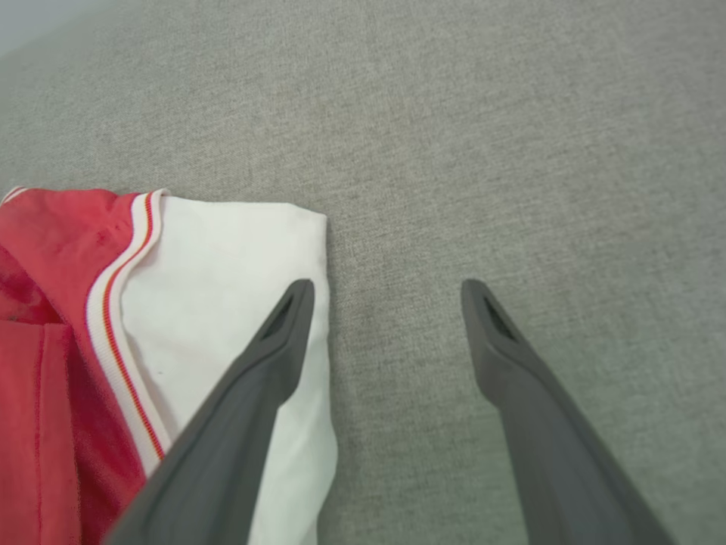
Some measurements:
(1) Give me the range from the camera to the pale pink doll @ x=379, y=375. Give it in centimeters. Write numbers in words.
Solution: Not visible
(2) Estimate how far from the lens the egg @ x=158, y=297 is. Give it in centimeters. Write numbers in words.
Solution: No egg in this image
